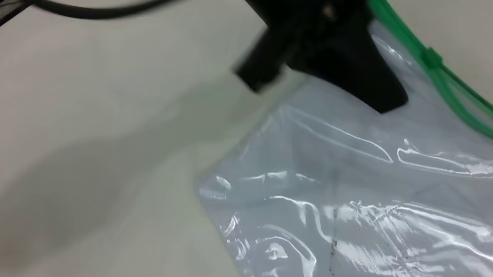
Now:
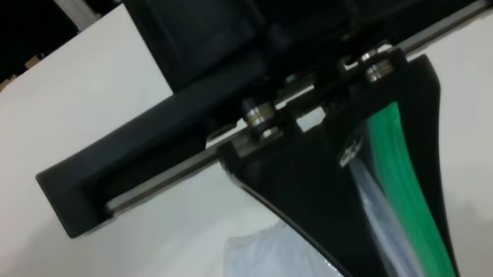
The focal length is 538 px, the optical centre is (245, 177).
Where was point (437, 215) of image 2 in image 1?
moved
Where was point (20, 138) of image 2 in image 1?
out of view
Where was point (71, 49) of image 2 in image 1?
out of view
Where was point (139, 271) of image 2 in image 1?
[114, 224]
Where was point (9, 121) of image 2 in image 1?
out of view
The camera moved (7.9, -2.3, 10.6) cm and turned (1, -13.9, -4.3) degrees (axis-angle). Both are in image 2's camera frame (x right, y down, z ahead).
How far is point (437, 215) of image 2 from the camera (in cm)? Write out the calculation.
Same point in image 1: it moved, so can't triangulate
Depth: about 14.4 cm
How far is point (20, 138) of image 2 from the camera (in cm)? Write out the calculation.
Same point in image 1: out of view, so can't triangulate
Depth: about 60.0 cm
